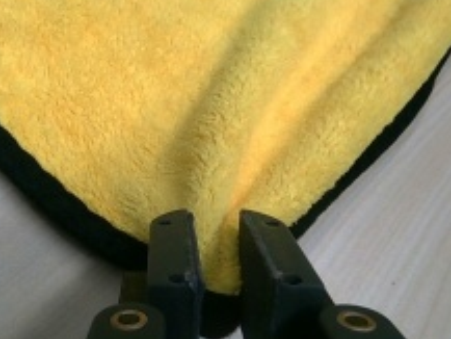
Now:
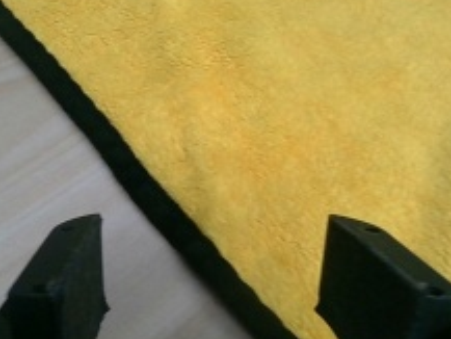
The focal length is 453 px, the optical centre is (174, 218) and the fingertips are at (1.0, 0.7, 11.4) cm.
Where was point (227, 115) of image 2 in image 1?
out of view
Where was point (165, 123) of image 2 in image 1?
out of view
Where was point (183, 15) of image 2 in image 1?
out of view
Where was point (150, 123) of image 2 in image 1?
out of view
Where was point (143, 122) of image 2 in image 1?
out of view
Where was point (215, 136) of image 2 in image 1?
[4, 7]
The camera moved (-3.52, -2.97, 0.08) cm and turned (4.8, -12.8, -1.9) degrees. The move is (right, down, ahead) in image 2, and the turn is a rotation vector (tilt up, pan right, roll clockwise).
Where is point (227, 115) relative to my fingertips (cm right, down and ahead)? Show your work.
Match in image 1: out of view, so can't triangulate
Estimated depth: about 17.5 cm
Right of the camera = (x - centre x) * depth / focal length = (227 - 174) * 17.5 / 453 = 2.0 cm
Down from the camera = (y - centre y) * depth / focal length = (115 - 218) * 17.5 / 453 = -4.0 cm
Offset = (right, down, depth) - fingertips = (2.0, -4.0, 17.5) - (1.0, 0.7, 11.4) = (1.0, -4.7, 6.1) cm
Would closing now pinch that exact spot? no
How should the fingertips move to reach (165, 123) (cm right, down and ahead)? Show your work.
Match in image 1: out of view, so can't triangulate
Estimated depth: about 17.1 cm
Right of the camera = (x - centre x) * depth / focal length = (165 - 174) * 17.1 / 453 = -0.3 cm
Down from the camera = (y - centre y) * depth / focal length = (123 - 218) * 17.1 / 453 = -3.6 cm
Offset = (right, down, depth) - fingertips = (-0.3, -3.6, 17.1) - (1.0, 0.7, 11.4) = (-1.3, -4.3, 5.7) cm
Would closing now pinch that exact spot? no
